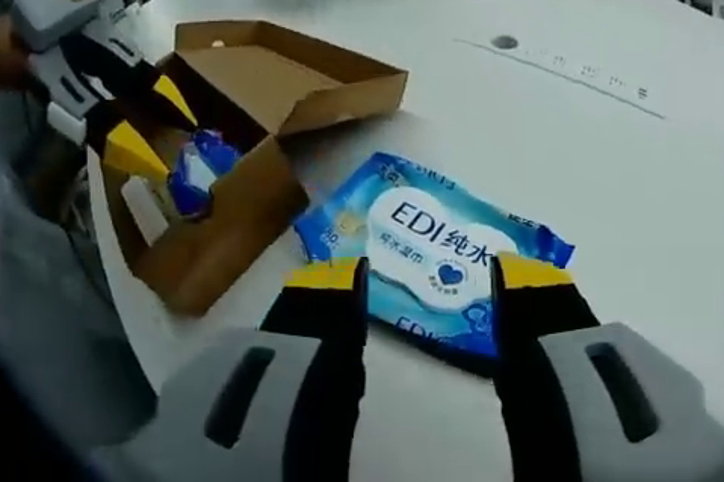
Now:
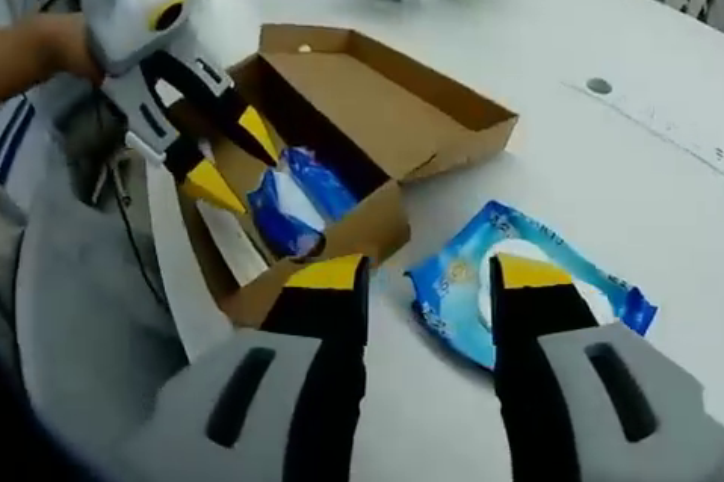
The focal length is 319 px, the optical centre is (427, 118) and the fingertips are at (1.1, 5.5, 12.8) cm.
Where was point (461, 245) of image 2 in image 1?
[348, 197]
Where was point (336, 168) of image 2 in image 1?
[238, 145]
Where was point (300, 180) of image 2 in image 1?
[206, 157]
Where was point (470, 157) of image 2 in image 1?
[356, 114]
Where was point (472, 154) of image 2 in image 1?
[357, 111]
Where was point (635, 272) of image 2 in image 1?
[540, 212]
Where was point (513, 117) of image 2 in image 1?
[401, 73]
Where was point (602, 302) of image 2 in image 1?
[507, 245]
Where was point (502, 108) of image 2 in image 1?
[389, 65]
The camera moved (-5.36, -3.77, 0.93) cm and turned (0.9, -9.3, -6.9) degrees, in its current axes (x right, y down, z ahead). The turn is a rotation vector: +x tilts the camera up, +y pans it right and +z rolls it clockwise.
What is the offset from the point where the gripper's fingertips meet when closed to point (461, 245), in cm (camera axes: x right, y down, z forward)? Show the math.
Same point in image 1: (348, 197)
Lens distortion: too large to triangulate
Depth by eye ≈ 22.2 cm
Right of the camera ≈ 2.5 cm
Down from the camera ≈ 9.4 cm
Offset = (right, down, depth) − fingertips = (2.5, 9.4, 22.2) − (1.1, 5.5, 12.8) = (1.4, 3.9, 9.4) cm
Would the fingertips close on that exact spot? no
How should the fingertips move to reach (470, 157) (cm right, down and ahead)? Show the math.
Same point in image 1: (356, 114)
Lens distortion: small
Without the rotation = (356, 114) rotated by (-0.9, 9.3, 6.9) degrees = (409, 114)
Disparity in x = 409 − 470 = -61 px
Pixels from centre = 409 − 427 = -18 px
Depth = (focal length × move right − pixels from centre × move ahead) ÷ disparity = (319 × (-5.36) − (-18) × 0.93) ÷ (-61) = (-1709.84 − (-16.74)) ÷ (-61) = -1693.1 ÷ (-61) = 27.8 cm
Right of the camera = (x − centre x) × depth ÷ focal length = (470 − 427) × 27.8 ÷ 319 = 3.7 cm
Down from the camera = (y − centre y) × depth ÷ focal length = (157 − 118) × 27.8 ÷ 319 = 3.4 cm
Offset = (right, down, depth) − fingertips = (3.7, 3.4, 27.8) − (1.1, 5.5, 12.8) = (2.6, -2.1, 15.0) cm
Would the fingertips close on that exact spot? no
